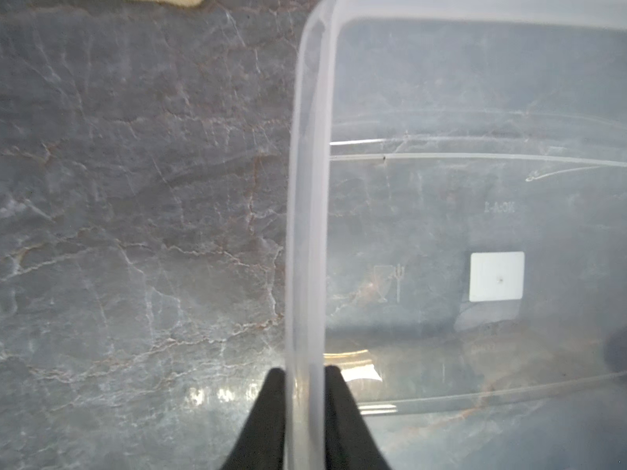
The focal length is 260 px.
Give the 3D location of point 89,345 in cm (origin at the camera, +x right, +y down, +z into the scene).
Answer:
(-12.5, 5.8, 14.0)

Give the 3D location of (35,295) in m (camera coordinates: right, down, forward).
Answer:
(-0.150, 0.030, 0.132)

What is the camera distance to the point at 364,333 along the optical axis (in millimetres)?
171

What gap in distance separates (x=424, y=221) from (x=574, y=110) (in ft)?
0.42

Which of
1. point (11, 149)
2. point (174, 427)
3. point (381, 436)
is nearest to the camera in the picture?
point (11, 149)

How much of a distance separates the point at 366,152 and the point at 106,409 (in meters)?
0.21

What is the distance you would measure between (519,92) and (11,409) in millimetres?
351

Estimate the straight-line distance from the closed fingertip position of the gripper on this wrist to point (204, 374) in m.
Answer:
0.09

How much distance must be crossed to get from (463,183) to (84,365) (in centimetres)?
24.9

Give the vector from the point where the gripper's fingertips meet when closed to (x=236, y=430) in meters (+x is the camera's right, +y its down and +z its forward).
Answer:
(-0.042, 0.063, 0.065)

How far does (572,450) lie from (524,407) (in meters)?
0.06

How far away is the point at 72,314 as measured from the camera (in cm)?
13.7

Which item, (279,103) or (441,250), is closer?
(279,103)

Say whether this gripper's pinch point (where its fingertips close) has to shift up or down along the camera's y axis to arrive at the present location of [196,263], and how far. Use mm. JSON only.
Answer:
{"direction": "up", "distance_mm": 34}

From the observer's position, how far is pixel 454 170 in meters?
0.17

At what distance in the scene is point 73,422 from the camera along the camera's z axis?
141 millimetres

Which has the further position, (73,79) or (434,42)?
(434,42)

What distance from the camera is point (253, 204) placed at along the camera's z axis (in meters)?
0.15

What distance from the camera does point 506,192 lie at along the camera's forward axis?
18.3cm

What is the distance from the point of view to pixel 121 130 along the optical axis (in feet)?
0.44

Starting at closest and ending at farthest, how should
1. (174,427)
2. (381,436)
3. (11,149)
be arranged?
(11,149) < (174,427) < (381,436)

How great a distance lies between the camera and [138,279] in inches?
5.60

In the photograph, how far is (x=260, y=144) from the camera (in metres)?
0.15

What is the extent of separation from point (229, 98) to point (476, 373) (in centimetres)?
23.1

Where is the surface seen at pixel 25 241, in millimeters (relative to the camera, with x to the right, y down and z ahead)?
(-152, 3, 130)

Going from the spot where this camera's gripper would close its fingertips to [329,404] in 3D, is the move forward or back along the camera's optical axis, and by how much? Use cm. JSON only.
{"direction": "back", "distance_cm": 1.9}
